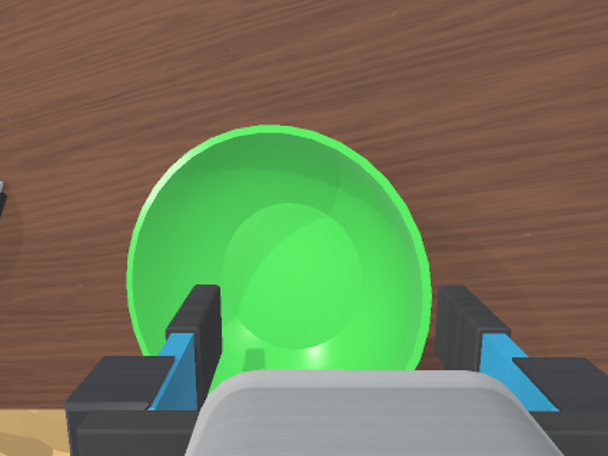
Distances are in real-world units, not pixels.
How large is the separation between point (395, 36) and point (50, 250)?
0.22 meters

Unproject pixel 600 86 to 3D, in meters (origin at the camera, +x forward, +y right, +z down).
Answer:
(0.169, 0.113, -0.054)

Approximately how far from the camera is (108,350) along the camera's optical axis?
241 millimetres

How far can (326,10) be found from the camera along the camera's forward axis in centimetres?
19.9

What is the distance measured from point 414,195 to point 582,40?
86mm

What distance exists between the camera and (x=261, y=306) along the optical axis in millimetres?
209

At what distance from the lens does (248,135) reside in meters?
0.17

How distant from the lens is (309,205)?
200mm

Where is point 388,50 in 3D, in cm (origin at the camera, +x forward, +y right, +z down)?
(19.1, 3.7, -7.8)

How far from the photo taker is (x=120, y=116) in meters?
0.23

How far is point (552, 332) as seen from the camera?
0.581ft

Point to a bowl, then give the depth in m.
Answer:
[283, 255], 0.205 m

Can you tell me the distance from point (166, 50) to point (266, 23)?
2.22 inches

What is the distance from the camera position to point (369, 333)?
0.613ft
